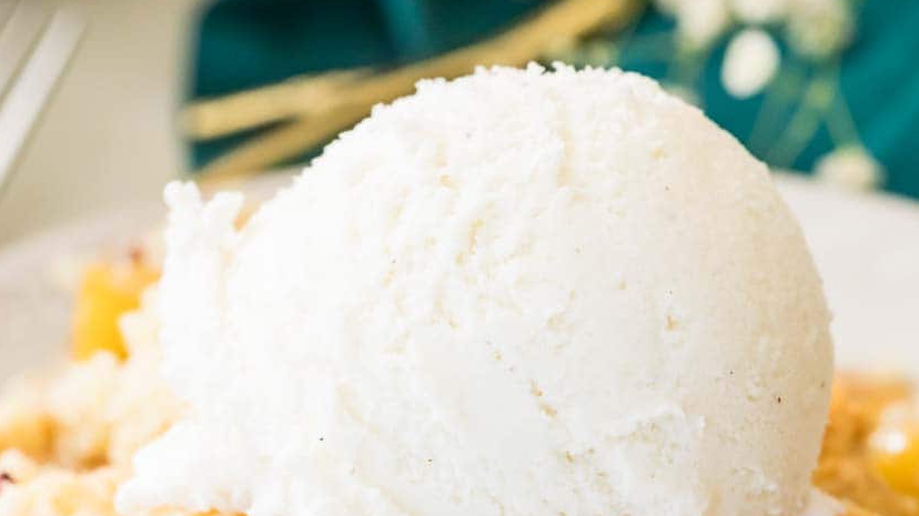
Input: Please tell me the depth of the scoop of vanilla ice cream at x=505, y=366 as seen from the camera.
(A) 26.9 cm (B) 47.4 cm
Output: (A)
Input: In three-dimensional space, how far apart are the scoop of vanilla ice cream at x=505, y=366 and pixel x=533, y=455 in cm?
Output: 0.8 cm
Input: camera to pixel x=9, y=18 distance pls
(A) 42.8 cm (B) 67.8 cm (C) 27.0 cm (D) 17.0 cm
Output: (A)
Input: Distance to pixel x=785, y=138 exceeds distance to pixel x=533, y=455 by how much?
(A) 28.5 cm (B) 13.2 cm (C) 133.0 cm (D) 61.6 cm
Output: (B)
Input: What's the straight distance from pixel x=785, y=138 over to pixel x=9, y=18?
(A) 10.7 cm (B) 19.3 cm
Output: (A)
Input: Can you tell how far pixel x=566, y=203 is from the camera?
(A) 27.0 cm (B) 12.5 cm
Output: (A)
